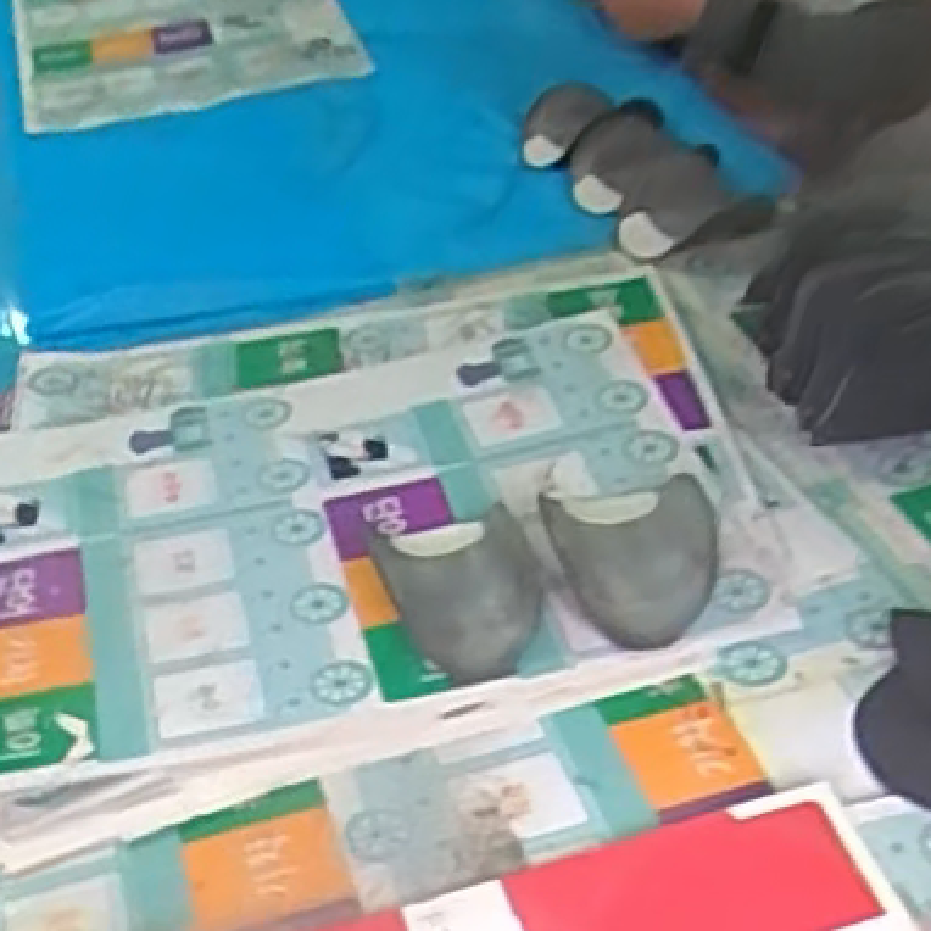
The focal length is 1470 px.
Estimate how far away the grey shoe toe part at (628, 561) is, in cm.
95.3
